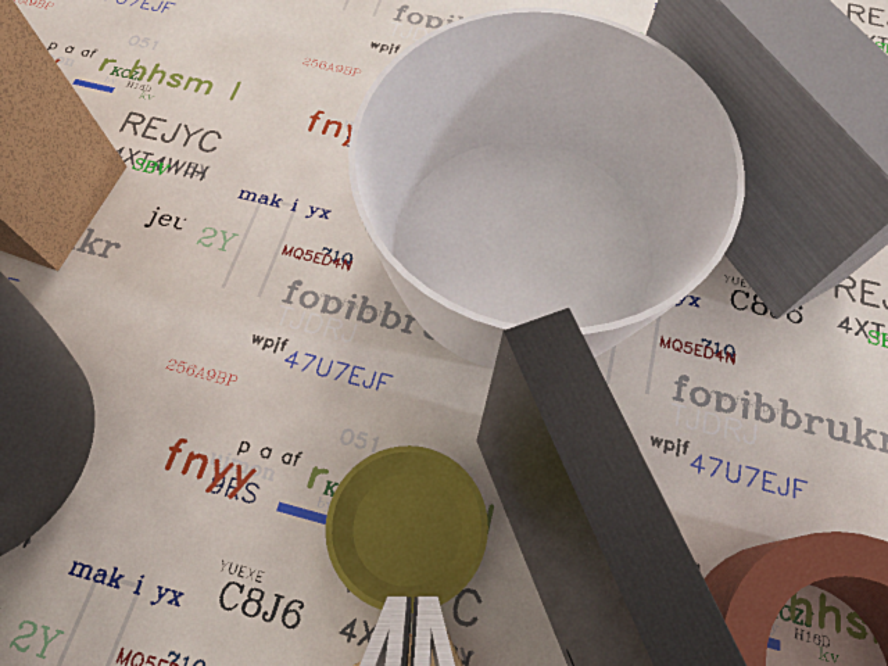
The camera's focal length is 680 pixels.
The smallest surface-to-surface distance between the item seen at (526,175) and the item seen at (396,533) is 4.9 cm.
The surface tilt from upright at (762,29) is 90 degrees.
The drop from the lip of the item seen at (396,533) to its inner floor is 1.0 cm.
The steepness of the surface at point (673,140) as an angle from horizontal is 81 degrees.
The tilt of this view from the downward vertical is 23 degrees.
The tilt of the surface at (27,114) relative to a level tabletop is 90 degrees.
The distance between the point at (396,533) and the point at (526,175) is 21.2 cm.
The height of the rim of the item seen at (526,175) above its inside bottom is 8.2 cm.
